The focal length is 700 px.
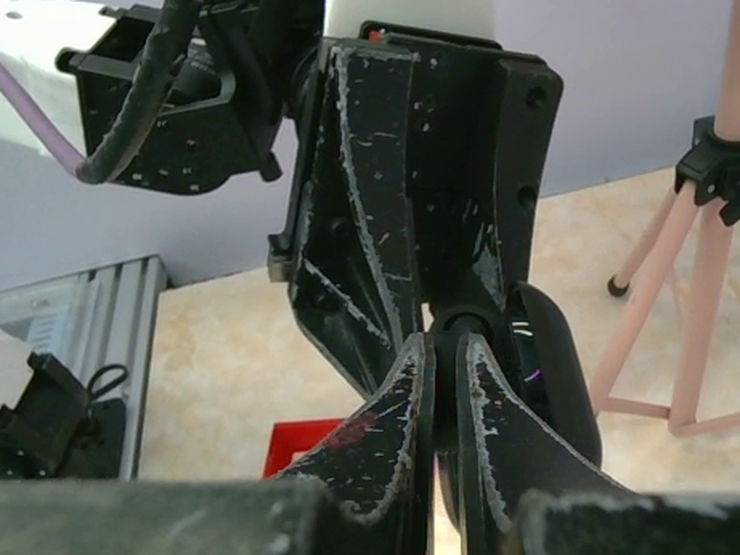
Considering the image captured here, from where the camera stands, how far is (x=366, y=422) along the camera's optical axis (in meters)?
0.097

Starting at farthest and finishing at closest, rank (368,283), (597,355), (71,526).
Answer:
(597,355) → (368,283) → (71,526)

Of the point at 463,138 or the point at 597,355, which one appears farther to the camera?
the point at 597,355

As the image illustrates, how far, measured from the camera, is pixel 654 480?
51.1 centimetres

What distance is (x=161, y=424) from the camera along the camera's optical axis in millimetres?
660

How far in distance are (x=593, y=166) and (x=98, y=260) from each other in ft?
1.947

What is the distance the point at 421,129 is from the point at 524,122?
0.109 ft

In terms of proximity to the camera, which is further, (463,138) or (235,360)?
(235,360)

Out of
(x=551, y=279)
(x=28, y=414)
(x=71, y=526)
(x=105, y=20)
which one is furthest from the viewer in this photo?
(x=551, y=279)

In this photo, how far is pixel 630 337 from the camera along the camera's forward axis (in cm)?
38.5

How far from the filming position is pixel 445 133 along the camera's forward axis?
0.226 m

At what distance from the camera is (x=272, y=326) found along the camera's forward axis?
72.1 cm

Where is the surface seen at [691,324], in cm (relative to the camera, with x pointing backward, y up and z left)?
(-43.1, -3.1, -21.0)

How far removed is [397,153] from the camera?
204mm

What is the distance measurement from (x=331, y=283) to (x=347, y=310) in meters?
0.011

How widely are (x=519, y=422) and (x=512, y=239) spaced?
129 millimetres

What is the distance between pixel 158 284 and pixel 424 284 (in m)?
0.619

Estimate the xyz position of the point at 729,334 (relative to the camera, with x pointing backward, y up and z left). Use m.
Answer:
(-0.590, -0.052, -0.325)

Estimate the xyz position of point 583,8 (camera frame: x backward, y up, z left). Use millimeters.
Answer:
(-695, 282, -224)

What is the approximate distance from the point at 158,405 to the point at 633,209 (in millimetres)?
525

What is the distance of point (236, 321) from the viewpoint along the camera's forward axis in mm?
737

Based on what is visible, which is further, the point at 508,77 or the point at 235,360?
the point at 235,360

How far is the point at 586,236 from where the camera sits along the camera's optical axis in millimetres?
722
